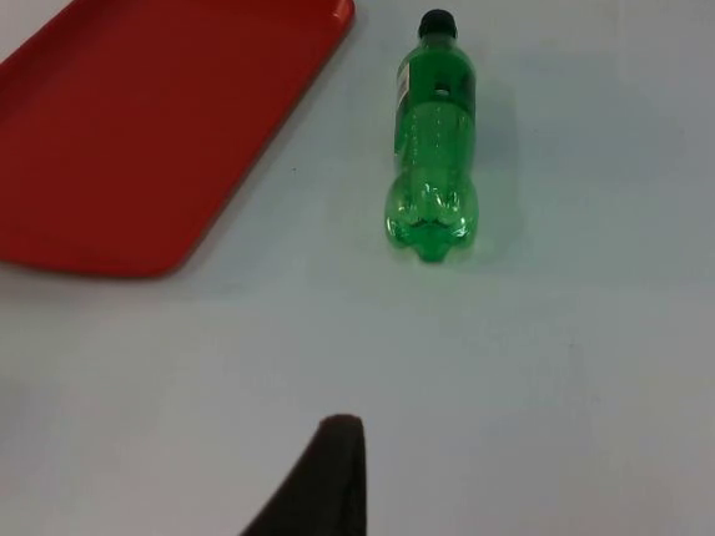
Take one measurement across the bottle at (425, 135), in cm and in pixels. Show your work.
Real span: about 5.6 cm
Edge pixels: (394, 135), (473, 135)
Span in the image = 473 - 394 = 79 px
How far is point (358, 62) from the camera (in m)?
0.654
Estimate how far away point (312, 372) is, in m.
0.454
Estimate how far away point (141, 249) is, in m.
0.522
